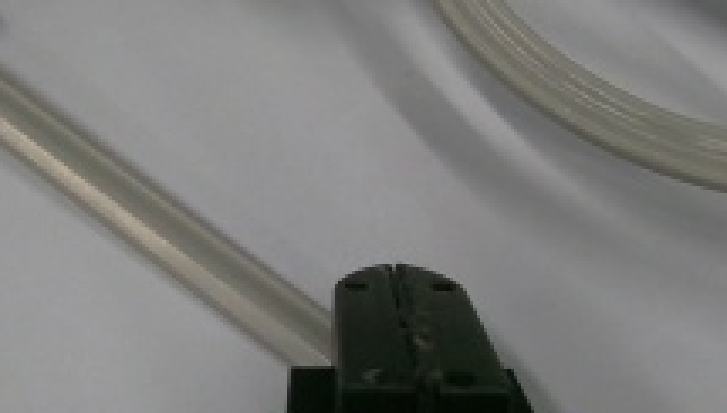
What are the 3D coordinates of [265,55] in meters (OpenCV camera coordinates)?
(-0.020, -0.031, 0.153)

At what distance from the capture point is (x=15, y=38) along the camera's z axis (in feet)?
0.507

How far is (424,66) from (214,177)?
48 millimetres

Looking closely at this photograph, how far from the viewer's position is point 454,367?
0.079 m

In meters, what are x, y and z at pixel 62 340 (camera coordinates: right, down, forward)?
(-0.053, 0.024, 0.126)

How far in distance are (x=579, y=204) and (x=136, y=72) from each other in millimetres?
91

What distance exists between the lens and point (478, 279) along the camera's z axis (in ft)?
0.433

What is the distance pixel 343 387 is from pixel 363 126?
0.255ft

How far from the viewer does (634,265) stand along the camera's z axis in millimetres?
133

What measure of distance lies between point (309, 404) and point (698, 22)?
12.0 cm

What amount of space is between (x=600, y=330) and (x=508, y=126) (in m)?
0.043

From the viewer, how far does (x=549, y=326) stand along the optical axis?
0.419ft

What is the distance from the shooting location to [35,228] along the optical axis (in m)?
0.135

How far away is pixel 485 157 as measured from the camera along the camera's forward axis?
14.3cm

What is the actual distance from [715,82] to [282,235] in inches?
3.54

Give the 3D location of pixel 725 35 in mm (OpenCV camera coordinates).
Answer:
(73, -34, 156)

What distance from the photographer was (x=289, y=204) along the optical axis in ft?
0.453

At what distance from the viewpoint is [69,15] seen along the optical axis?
157 millimetres
